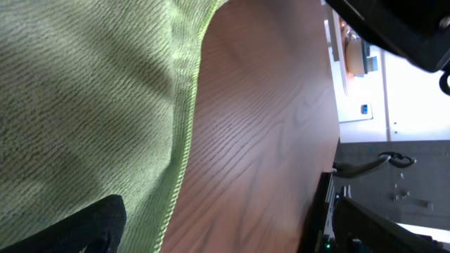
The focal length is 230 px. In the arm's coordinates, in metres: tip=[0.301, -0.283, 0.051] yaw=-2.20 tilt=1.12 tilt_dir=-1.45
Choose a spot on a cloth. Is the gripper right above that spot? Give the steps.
Cloth: pixel (100, 55)
Going straight down, the gripper lands at: (140, 198)
Offset right in the image ≈ -0.030 m
Offset up in the image ≈ 0.071 m
Image right, in the arm's axes = (cos(yaw), sin(yaw)) = (cos(-2.20), sin(-2.20)) = (-0.589, -0.808)
Image up, in the arm's axes = (-sin(yaw), cos(yaw)) = (0.808, -0.589)
Move = offset right * image right + offset up * image up = -0.030 * (-0.589, -0.808) + 0.071 * (0.808, -0.589) = (0.075, -0.018) m
Target = tip + move = (0.301, -0.283) + (0.075, -0.018) = (0.376, -0.301) m
Length of the move = sqrt(0.075^2 + (-0.018)^2) = 0.077 m
Lined up (within 0.02 m)? 0.077 >= 0.02, so no
